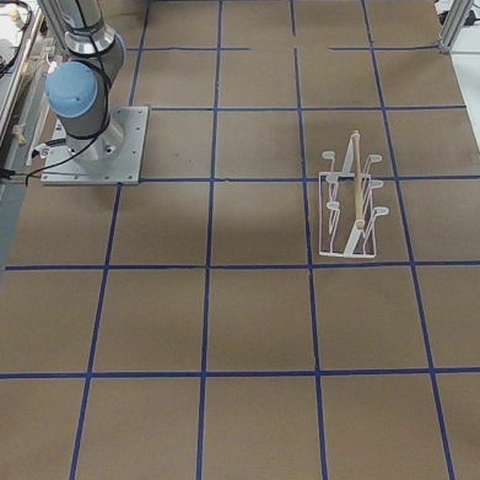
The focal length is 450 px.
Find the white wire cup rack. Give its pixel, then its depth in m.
(345, 195), 1.146 m
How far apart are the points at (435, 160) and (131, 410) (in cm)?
94.9
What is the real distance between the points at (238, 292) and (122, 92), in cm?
70.6
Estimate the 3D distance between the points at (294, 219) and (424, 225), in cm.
31.8
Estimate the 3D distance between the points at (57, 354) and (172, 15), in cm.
109.2
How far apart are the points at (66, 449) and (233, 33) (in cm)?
120.8
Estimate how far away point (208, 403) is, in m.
0.919
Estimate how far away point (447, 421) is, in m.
0.895
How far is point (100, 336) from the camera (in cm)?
98.3
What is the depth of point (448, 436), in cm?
88.4
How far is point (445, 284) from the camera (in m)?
1.036
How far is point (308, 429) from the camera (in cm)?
89.3
